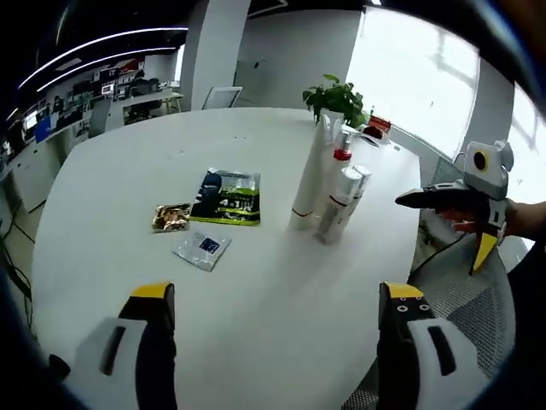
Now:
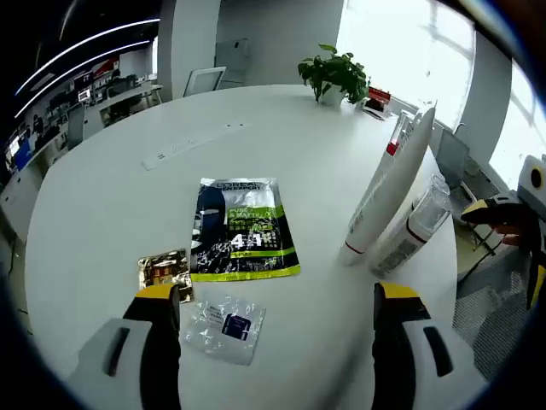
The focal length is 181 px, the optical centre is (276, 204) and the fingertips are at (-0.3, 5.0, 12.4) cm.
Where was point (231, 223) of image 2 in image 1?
[222, 193]
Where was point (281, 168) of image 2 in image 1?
[269, 170]
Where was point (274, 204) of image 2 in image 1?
[254, 188]
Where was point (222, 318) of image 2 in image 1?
[202, 239]
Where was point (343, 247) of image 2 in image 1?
[292, 213]
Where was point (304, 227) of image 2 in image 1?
[271, 203]
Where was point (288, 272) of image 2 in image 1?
[251, 223]
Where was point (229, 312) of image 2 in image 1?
[208, 237]
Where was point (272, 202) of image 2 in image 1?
[253, 186]
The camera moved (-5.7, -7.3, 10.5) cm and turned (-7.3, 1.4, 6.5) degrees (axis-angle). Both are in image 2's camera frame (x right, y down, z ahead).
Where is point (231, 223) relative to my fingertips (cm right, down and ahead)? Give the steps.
Match in image 1: (222, 193)
Lens distortion: small
With the camera's turn undone = (222, 193) rotated by (7.3, -1.4, -6.5) degrees = (214, 176)
Disparity in y = 176 − 223 = -47 px
Pixels from centre = 176 − 204 = -28 px
Depth = (focal length × move down − pixels from centre × move ahead) ÷ disparity = (181 × (-7.3) − (-28) × 10.5) ÷ (-47) = (-1321.3 − (-294)) ÷ (-47) = -1027.3 ÷ (-47) = 21.9 cm
Right of the camera ≈ -5.7 cm
Down from the camera ≈ 2.4 cm
From the fingertips = (right, down, depth) − fingertips = (-5.7, 2.4, 21.9) − (-0.3, 5.0, 12.4) = (-5.4, -2.6, 9.5) cm
Between the fingers? no
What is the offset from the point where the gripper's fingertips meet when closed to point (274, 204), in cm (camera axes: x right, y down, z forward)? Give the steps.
Match in image 1: (254, 188)
Lens distortion: small
With the camera's turn undone = (254, 188) rotated by (7.3, -1.4, -6.5) degrees = (246, 167)
Disparity in y = 167 − 204 = -37 px
Pixels from centre = 167 − 204 = -37 px
Depth = (focal length × move down − pixels from centre × move ahead) ÷ disparity = (181 × (-7.3) − (-37) × 10.5) ÷ (-37) = (-1321.3 − (-388.5)) ÷ (-37) = -932.8 ÷ (-37) = 25.2 cm
Right of the camera = (x − centre x) × depth ÷ focal length = (274 − 276) × 25.2 ÷ 181 = -0.3 cm
Down from the camera = (y − centre y) × depth ÷ focal length = (204 − 204) × 25.2 ÷ 181 = 0.0 cm
From the fingertips = (right, down, depth) − fingertips = (-0.3, 0.0, 25.2) − (-0.3, 5.0, 12.4) = (0.0, -5.0, 12.8) cm
Between the fingers? no
